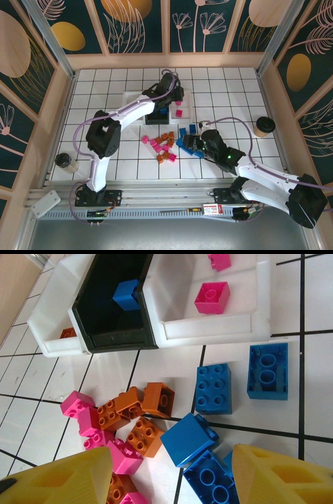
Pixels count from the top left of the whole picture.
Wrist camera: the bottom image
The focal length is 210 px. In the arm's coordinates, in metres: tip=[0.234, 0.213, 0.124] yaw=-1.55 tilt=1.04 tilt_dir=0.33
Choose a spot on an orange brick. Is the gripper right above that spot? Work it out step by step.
Orange brick: at (66, 332)
Spot straight below the gripper: (223, 471)
Offset right in the image: about -0.252 m
Offset up in the image: about 0.249 m
Image right, in the arm's axes = (cos(yaw), sin(yaw)) = (cos(-1.55), sin(-1.55)) = (0.021, -1.000)
Image up, in the arm's axes = (-sin(yaw), cos(yaw)) = (1.000, 0.021)
Move = offset right * image right + offset up * image up = -0.252 * (0.021, -1.000) + 0.249 * (1.000, 0.021) = (0.244, 0.257) m
New position = tip + move = (0.234, 0.213) + (0.244, 0.257) = (0.478, 0.470) m
Distance to move = sqrt(0.244^2 + 0.257^2) = 0.354 m
Lined up (within 0.02 m)? 0.354 >= 0.02, so no
